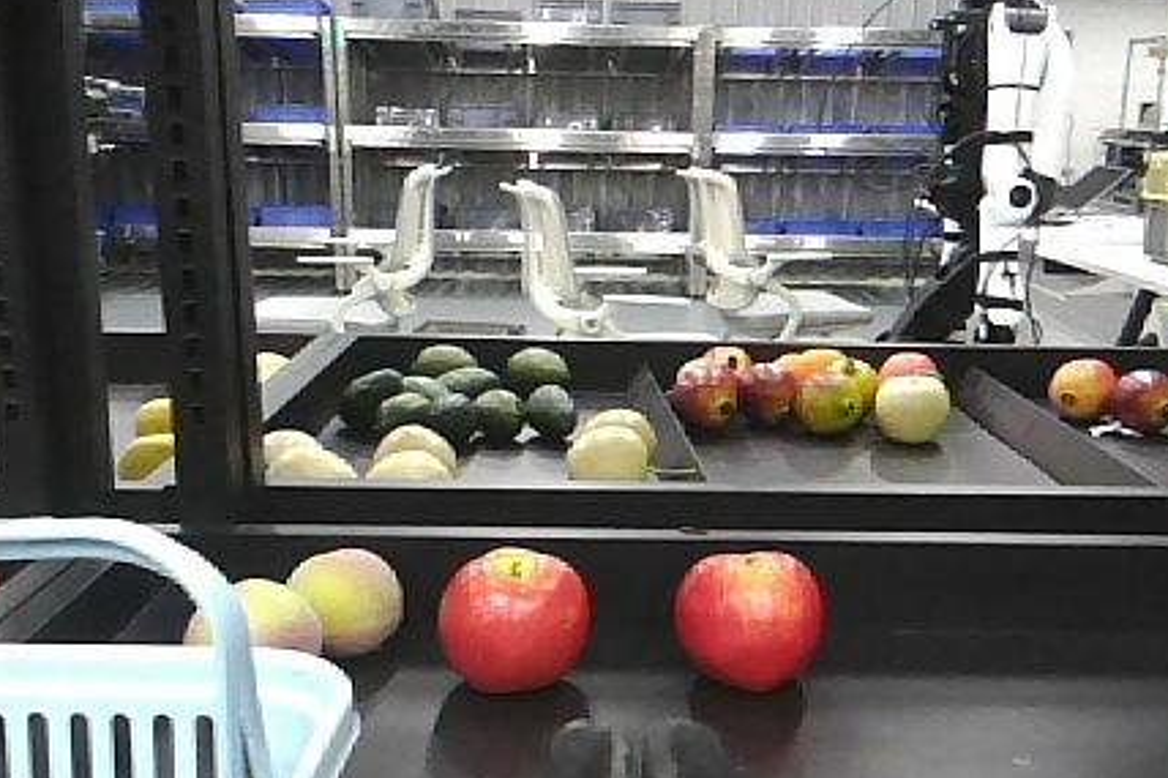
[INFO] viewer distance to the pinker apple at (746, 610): 846 mm.
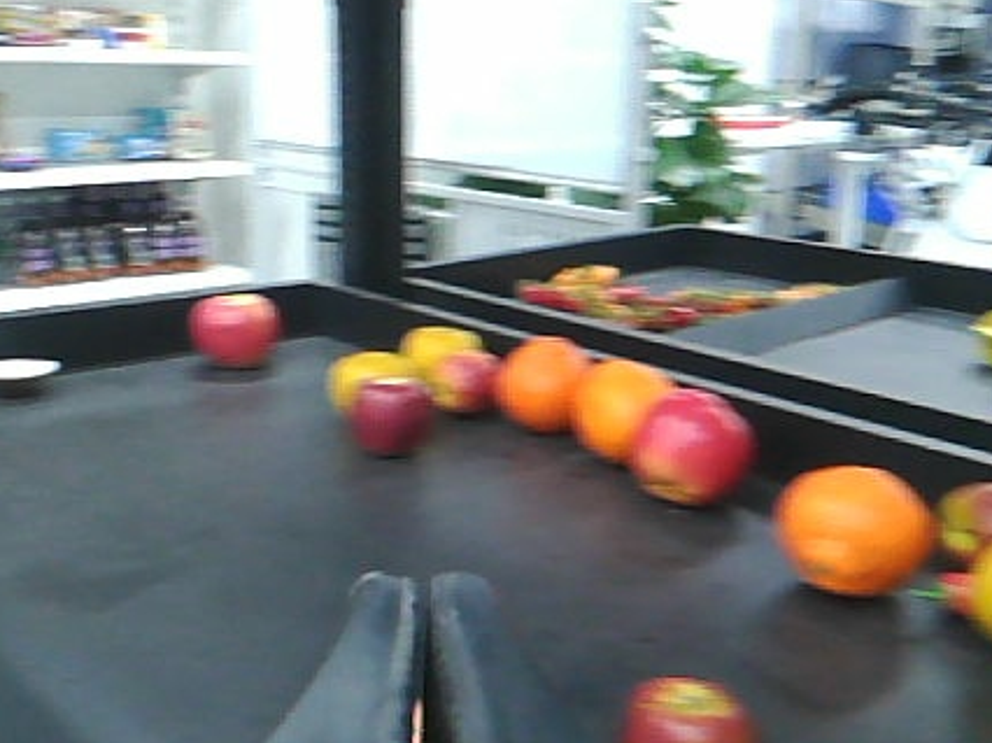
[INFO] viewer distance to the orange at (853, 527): 776 mm.
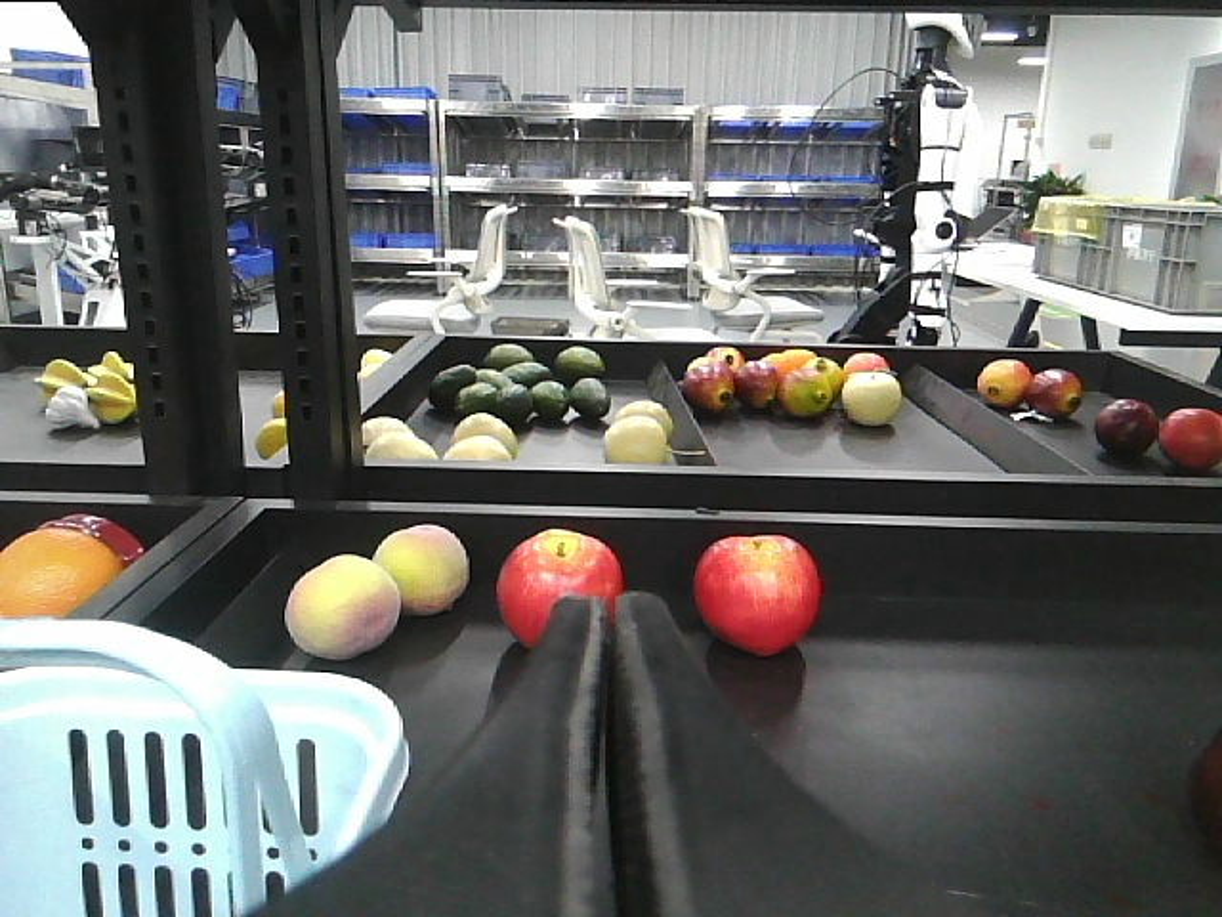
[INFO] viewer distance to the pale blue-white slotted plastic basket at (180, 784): 406 mm.
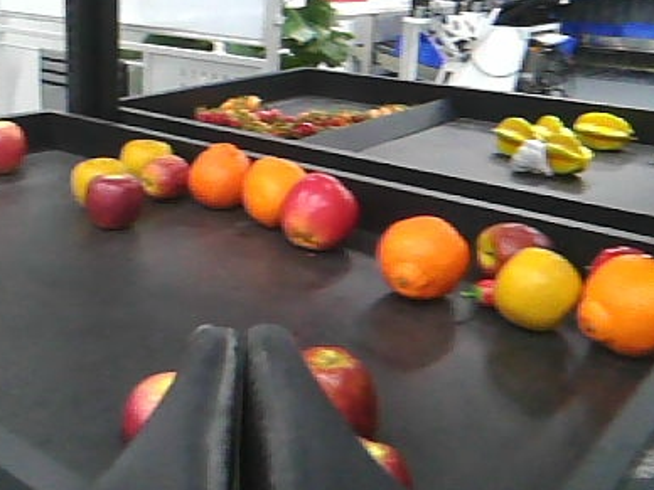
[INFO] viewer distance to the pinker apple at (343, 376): 585 mm.
